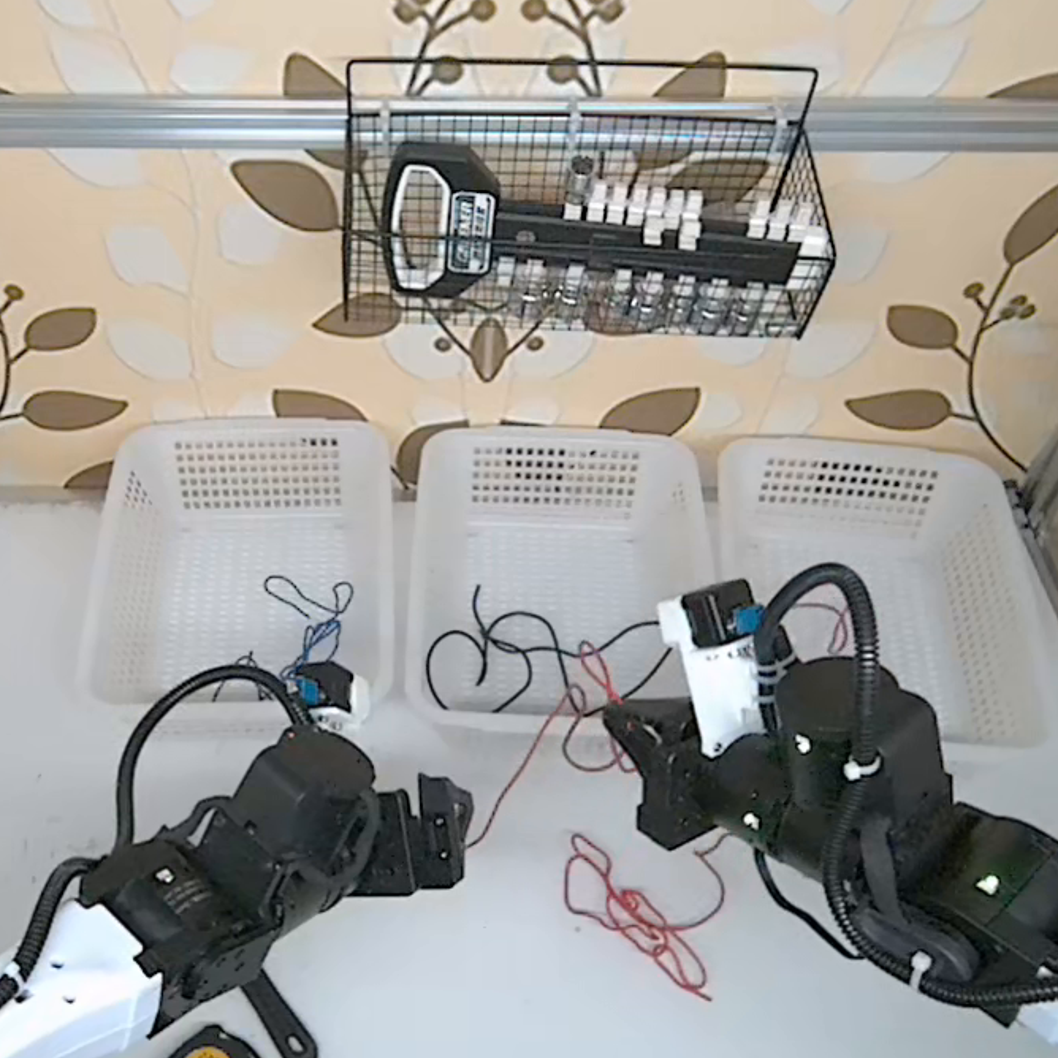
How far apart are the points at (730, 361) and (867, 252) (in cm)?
15.4
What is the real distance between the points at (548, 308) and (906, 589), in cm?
50.3
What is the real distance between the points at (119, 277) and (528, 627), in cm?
49.7
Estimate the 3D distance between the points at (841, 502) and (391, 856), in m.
0.673
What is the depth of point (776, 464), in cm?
113.1
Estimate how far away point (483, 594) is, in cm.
113.6
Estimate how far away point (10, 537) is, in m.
1.205
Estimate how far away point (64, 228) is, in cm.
102.2
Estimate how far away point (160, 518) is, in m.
1.167
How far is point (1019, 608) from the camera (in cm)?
100.8
